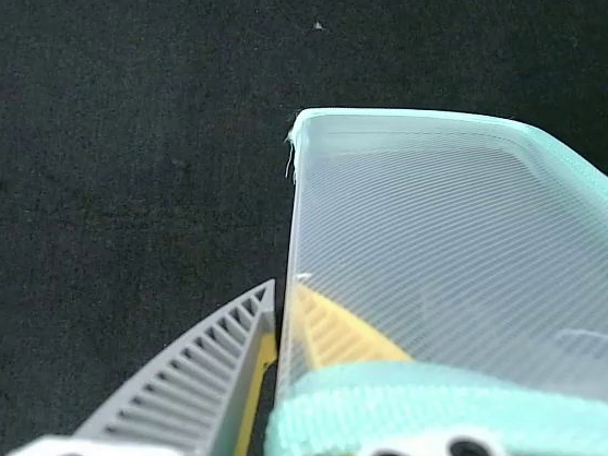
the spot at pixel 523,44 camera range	0.228 m
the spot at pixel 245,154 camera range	0.229 m
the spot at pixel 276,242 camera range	0.230 m
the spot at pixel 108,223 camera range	0.230 m
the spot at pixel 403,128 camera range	0.230 m
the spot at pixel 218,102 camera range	0.229 m
